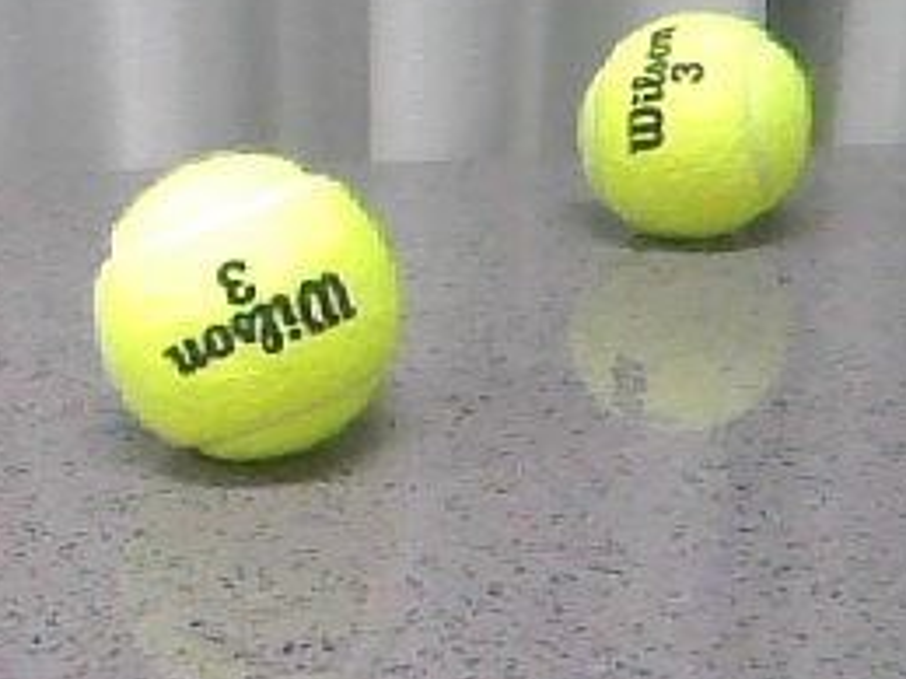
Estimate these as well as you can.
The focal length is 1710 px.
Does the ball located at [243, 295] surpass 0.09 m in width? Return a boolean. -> False
